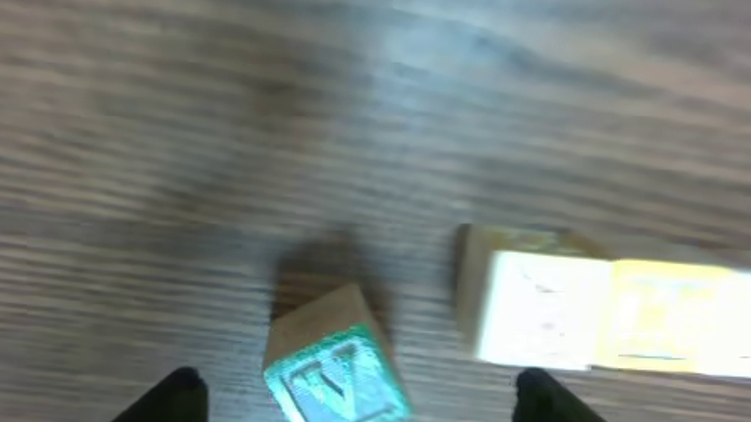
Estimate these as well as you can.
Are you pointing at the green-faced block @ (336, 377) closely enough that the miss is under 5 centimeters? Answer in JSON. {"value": true}
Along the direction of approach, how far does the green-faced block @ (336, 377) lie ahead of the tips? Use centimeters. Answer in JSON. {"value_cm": 2.8}
